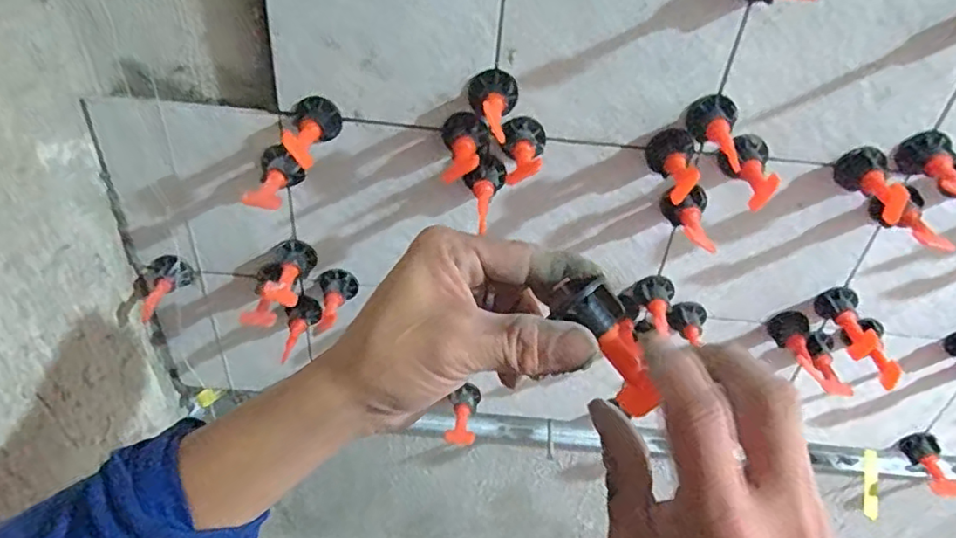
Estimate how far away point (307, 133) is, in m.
0.388
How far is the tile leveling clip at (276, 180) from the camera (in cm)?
42.6
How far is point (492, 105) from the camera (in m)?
0.368
